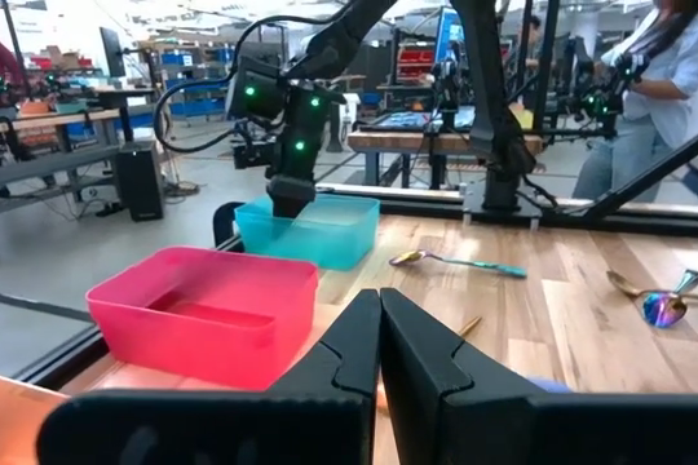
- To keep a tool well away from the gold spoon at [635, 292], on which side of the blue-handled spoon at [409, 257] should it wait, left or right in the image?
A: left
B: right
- A: left
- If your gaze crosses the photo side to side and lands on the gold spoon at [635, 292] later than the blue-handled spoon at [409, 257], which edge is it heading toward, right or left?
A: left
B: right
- B: right
